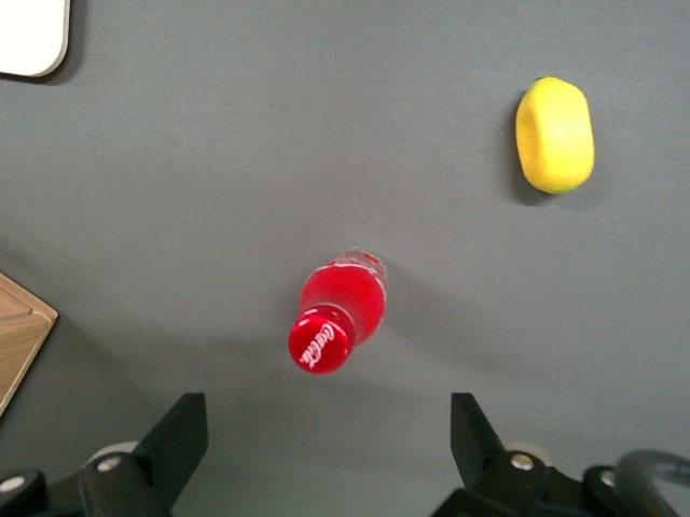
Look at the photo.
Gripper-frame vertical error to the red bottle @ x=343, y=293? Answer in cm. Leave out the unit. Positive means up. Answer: 2.8
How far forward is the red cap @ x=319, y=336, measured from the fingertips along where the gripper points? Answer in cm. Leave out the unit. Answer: 1.8
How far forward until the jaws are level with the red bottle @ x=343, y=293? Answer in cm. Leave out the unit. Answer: 5.9
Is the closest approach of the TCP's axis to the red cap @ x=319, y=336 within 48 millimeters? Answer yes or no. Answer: Yes
